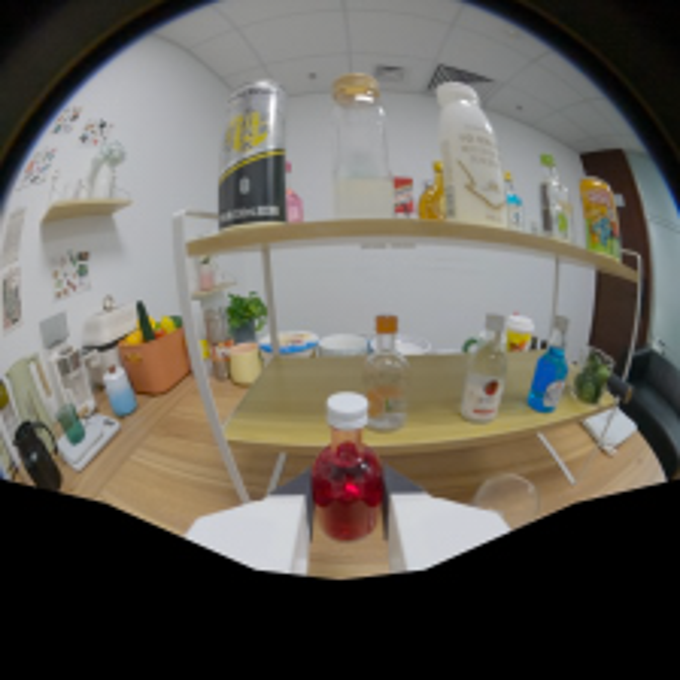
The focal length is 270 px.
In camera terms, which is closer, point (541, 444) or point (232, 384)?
point (541, 444)

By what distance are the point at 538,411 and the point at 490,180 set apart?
0.734ft

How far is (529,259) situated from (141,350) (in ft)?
8.433

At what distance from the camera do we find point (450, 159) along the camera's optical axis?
153 millimetres

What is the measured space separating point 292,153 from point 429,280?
1.471 meters

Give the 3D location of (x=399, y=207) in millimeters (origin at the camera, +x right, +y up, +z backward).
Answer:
(436, 992, -1752)

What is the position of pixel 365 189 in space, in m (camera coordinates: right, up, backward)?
(0.018, 0.104, -0.160)

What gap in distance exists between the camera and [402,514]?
2.90 inches

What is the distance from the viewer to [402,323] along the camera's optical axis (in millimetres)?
2033

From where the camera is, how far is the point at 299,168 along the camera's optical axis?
1693mm

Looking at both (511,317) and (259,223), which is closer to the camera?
(259,223)

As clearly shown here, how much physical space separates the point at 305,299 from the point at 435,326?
1.051 metres

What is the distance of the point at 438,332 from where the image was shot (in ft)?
6.682

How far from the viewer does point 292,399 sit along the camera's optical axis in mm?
278

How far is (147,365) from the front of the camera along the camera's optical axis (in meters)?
0.536

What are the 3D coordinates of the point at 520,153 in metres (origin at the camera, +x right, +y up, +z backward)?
(1.625, 1.703, -1.439)

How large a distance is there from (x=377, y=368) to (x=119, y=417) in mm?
654

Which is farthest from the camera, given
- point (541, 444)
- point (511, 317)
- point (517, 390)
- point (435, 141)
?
point (435, 141)

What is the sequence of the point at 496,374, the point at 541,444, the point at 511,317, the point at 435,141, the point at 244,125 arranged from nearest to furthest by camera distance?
the point at 244,125 < the point at 496,374 < the point at 541,444 < the point at 511,317 < the point at 435,141

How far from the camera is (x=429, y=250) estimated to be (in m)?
1.837

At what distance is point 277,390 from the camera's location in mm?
298

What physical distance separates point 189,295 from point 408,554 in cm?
19.5

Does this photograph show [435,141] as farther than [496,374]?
Yes
